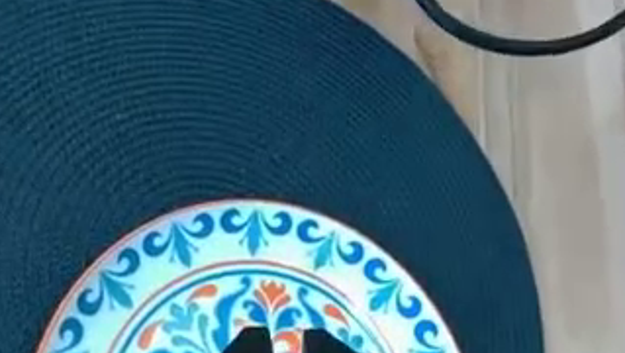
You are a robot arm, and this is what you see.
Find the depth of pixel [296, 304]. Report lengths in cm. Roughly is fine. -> 30
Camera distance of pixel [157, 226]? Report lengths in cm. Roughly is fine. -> 27
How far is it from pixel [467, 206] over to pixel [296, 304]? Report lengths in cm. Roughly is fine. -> 13
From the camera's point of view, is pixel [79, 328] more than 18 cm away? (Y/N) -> Y.
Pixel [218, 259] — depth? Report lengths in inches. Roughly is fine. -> 11
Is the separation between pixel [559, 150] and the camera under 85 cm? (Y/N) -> Y.
